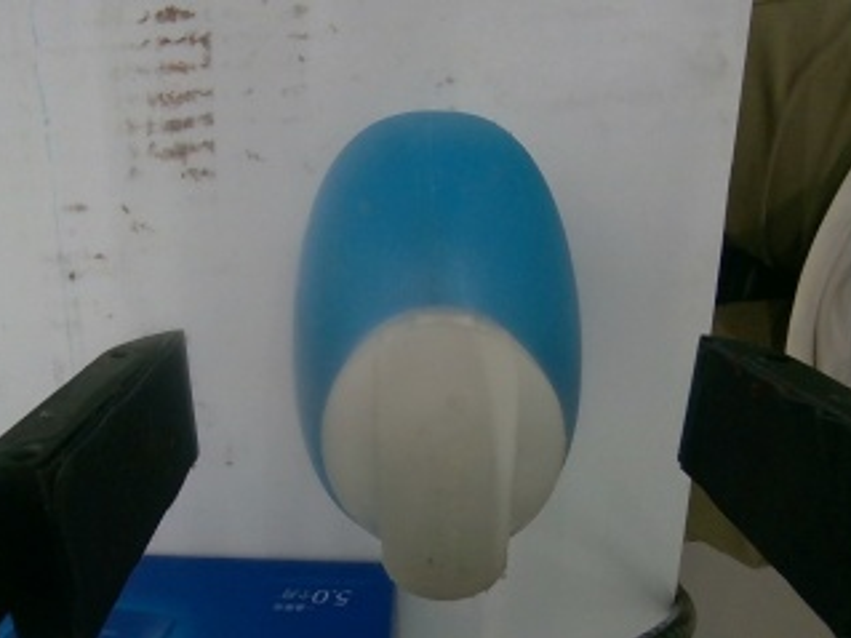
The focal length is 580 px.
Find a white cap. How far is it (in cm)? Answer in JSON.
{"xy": [438, 447], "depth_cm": 6.9}
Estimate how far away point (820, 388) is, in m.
0.074
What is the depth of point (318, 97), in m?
0.247
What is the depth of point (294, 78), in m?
0.246
